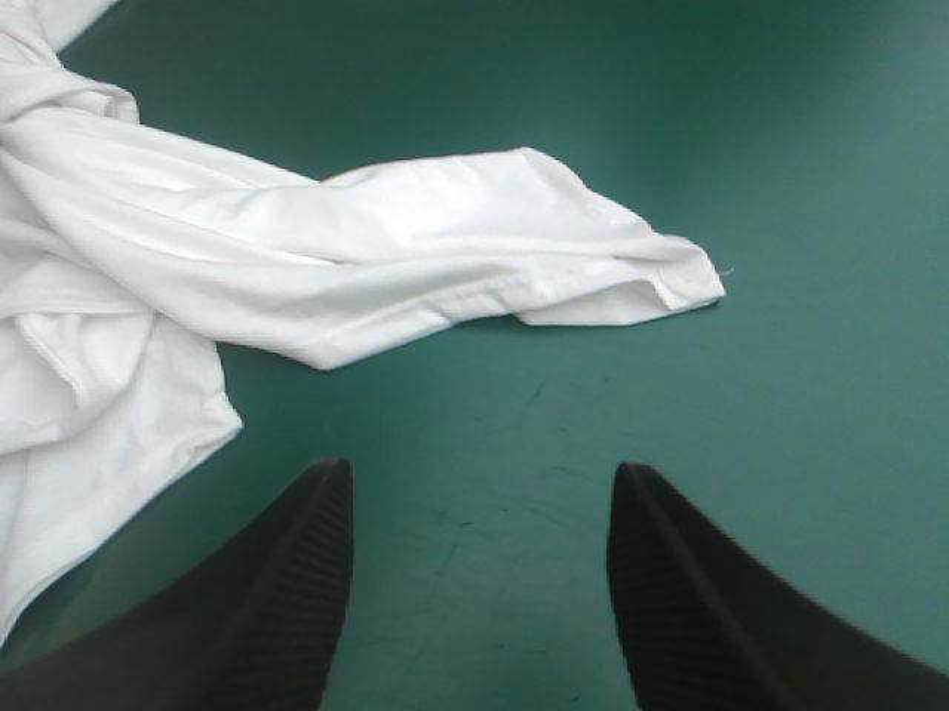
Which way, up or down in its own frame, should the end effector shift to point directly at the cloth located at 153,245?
down
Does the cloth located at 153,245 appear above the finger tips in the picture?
yes
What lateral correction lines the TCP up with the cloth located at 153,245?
left 20.0 centimeters
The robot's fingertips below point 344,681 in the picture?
no
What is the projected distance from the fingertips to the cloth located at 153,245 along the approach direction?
33.8 centimeters
